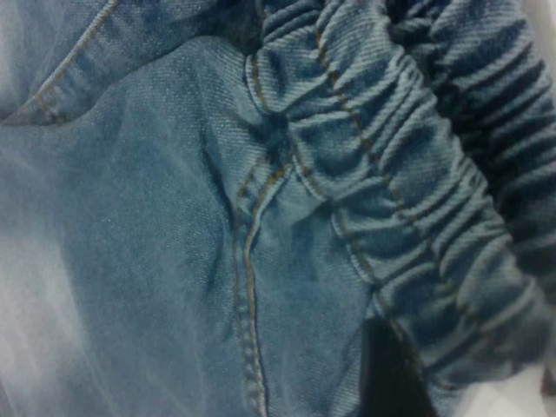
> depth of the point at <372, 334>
114 millimeters
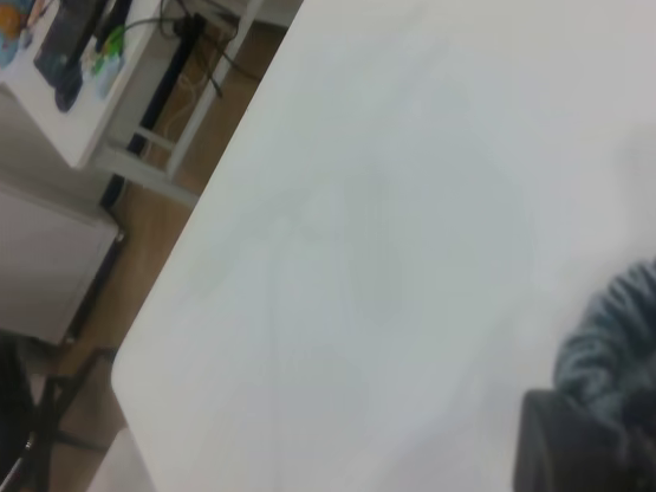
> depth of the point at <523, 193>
393 millimeters
